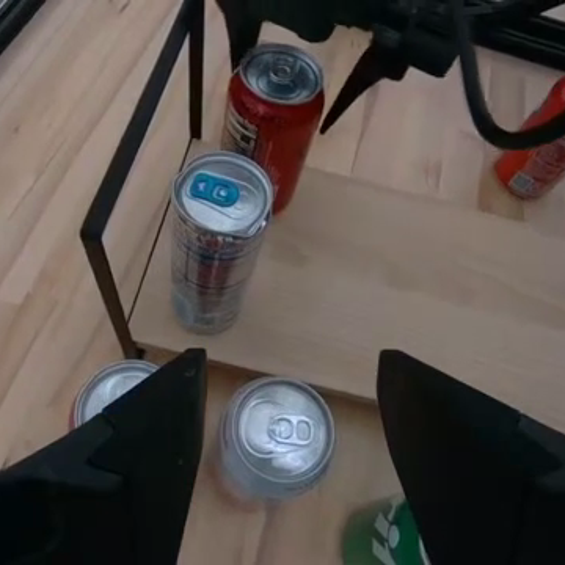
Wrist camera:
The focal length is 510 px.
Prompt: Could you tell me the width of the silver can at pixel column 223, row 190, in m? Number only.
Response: 0.049

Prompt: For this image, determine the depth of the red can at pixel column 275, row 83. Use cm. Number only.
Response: 32.2

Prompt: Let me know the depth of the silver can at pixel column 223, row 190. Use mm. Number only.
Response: 263

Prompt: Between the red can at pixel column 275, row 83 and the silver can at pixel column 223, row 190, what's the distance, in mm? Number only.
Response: 103

